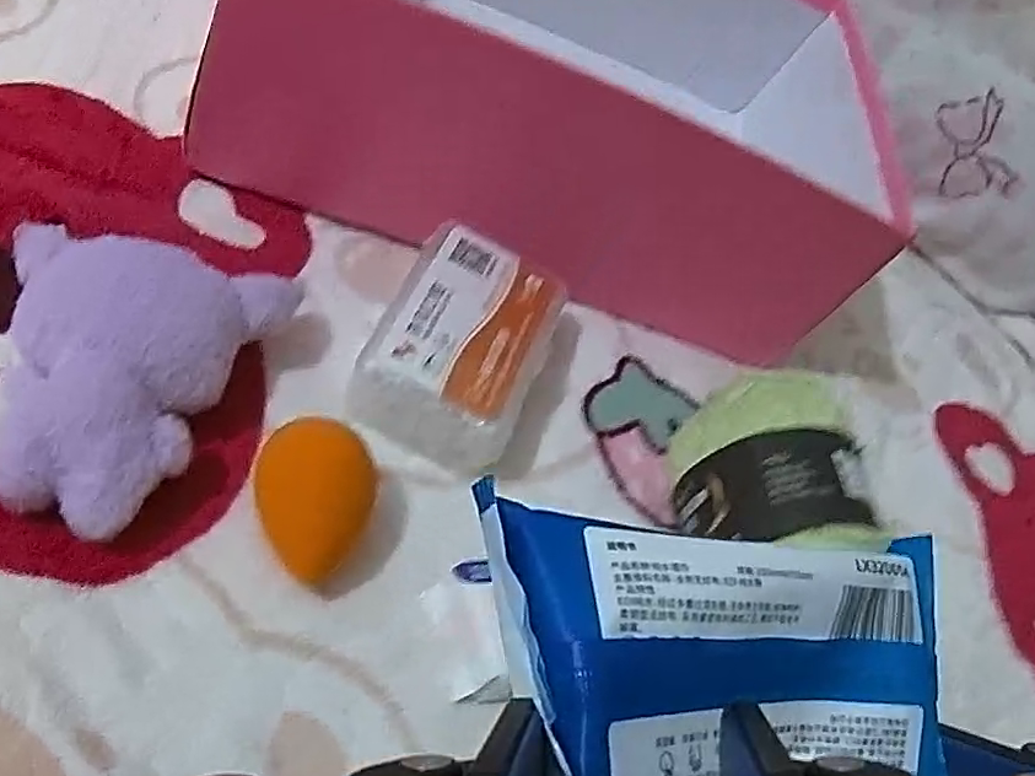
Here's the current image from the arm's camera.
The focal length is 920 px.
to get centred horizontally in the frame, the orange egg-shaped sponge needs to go right.
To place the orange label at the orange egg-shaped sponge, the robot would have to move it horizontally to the left in the image.
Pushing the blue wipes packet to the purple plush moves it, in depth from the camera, farther
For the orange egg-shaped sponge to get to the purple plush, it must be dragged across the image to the left.
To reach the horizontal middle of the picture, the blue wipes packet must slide left.
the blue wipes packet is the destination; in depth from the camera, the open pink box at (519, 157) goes closer
